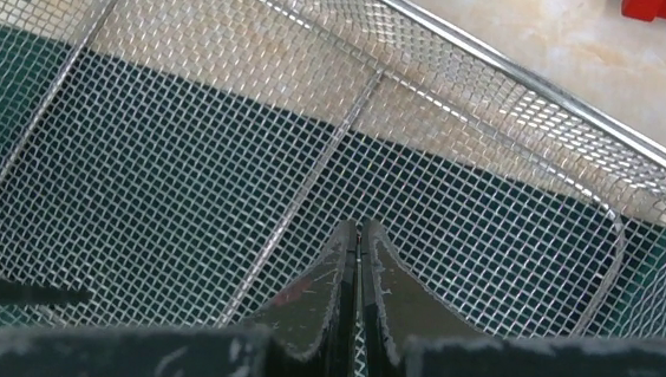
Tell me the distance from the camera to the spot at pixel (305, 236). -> 271 mm
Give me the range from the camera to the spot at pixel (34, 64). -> 307 mm
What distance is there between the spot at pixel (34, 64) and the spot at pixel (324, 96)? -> 174 mm
